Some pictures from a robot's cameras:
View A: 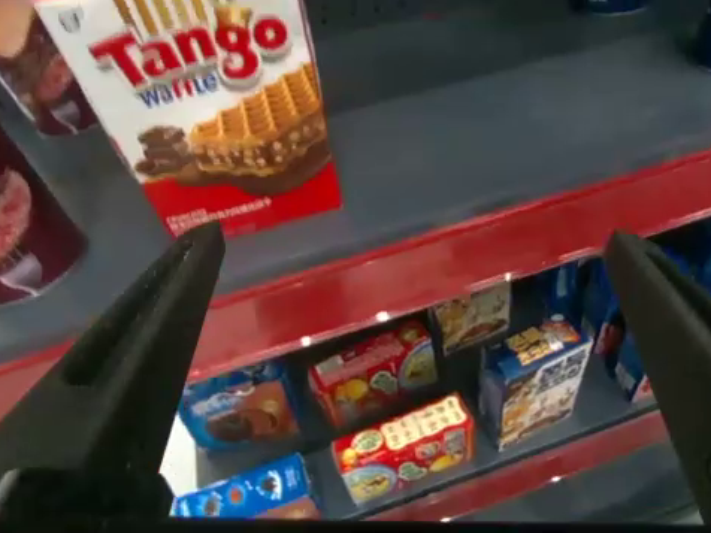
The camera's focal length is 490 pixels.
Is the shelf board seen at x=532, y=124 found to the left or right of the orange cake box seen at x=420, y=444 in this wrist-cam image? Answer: Right
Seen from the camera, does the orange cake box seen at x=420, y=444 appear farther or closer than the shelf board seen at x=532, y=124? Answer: Farther
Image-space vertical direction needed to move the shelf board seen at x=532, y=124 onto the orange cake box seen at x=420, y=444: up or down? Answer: Down
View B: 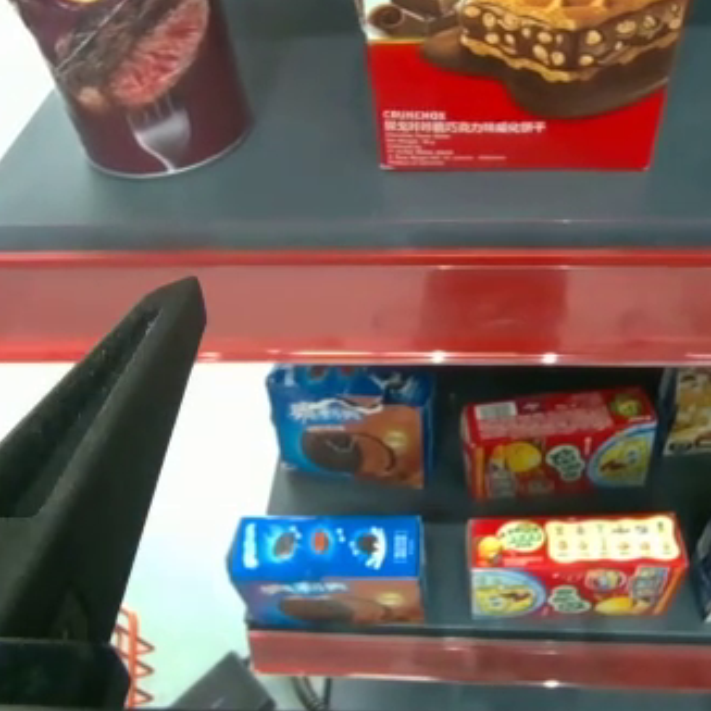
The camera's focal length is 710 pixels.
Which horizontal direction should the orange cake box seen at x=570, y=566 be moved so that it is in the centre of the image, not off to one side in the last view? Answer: Left
